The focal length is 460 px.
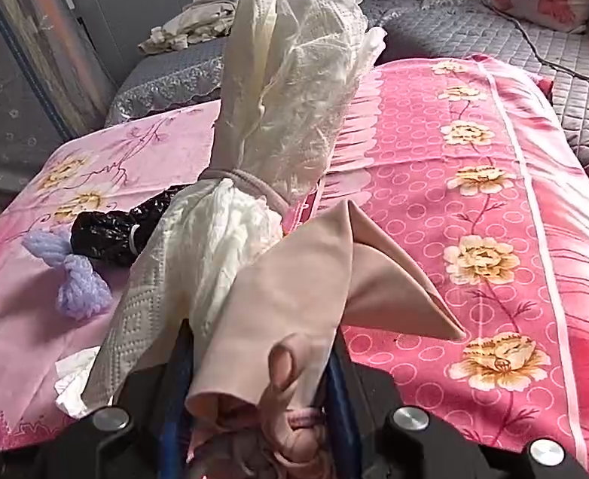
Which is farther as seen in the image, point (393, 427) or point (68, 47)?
point (68, 47)

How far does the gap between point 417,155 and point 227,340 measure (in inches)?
13.59

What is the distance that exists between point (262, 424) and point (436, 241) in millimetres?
253

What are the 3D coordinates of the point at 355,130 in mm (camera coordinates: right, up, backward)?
(65, 114, -478)

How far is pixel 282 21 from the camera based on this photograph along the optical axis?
0.14 meters

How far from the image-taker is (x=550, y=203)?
322 mm

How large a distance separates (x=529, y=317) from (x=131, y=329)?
0.722 feet

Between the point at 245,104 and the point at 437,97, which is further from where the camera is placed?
the point at 437,97

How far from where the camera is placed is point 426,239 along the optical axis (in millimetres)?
321

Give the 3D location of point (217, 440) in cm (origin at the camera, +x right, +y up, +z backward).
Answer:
(-1.7, -4.6, -9.8)

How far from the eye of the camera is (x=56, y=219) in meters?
0.53

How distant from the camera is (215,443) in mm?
98

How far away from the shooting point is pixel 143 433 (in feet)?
0.25

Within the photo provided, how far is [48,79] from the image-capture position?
175.6 centimetres

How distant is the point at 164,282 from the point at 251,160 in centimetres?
4.4

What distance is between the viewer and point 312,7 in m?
0.14

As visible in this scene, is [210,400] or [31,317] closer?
[210,400]

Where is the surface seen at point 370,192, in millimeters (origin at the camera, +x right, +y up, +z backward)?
(64, 39, -387)

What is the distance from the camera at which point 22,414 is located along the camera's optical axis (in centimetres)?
29.0

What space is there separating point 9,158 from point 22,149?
92 millimetres

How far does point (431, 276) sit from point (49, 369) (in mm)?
296

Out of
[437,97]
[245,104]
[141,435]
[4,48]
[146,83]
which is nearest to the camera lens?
[141,435]

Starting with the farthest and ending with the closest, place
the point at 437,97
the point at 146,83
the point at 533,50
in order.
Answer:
1. the point at 146,83
2. the point at 533,50
3. the point at 437,97
